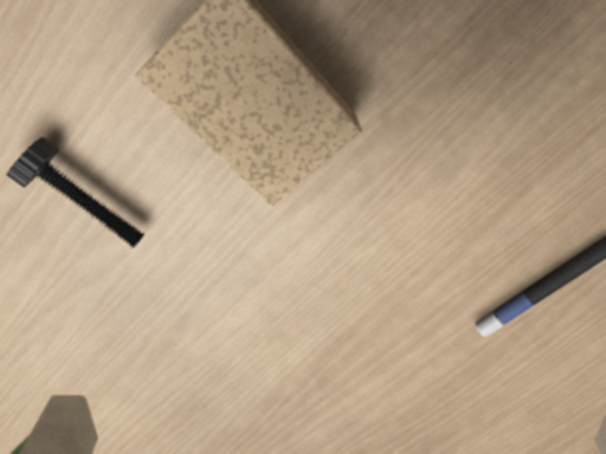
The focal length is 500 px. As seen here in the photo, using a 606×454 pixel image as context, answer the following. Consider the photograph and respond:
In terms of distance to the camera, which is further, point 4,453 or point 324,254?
point 4,453

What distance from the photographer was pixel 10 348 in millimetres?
241

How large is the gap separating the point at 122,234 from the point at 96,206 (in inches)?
0.57

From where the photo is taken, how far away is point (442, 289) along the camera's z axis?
22.8cm

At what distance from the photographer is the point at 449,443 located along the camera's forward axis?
27.7 cm

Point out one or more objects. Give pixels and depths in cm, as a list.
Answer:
- box (250, 95): 16.5 cm
- bolt (40, 168): 18.5 cm
- pen (543, 287): 22.0 cm

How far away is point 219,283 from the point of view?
0.225 m

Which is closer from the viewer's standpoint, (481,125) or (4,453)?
(481,125)

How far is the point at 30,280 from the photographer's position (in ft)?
0.731

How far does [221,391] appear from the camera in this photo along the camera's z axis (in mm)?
256

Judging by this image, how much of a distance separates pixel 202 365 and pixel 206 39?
0.516ft

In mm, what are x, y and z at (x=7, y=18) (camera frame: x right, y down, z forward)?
(-101, -72, 173)

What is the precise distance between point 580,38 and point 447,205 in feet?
0.248

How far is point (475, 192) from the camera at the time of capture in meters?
0.206

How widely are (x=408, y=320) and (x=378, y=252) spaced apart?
0.041m

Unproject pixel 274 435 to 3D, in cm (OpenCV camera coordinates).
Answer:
(-1.6, 11.3, 27.2)

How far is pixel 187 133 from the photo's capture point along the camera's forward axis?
0.631 feet

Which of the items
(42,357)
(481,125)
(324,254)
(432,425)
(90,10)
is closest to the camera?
(90,10)
